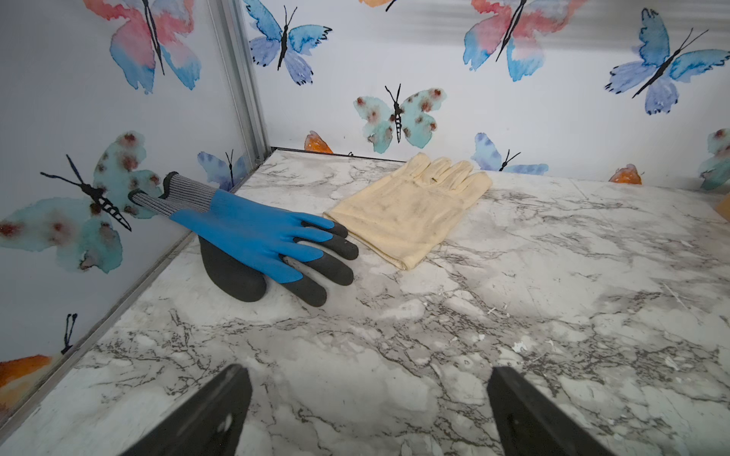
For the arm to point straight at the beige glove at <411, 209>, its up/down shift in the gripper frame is 4 centimetres down.
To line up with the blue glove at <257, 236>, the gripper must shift left.
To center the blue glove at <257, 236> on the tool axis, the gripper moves 11 centimetres left and 3 centimetres down.
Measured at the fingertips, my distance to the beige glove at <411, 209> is 25 centimetres.
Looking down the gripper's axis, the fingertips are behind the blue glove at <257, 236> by 16 centimetres.
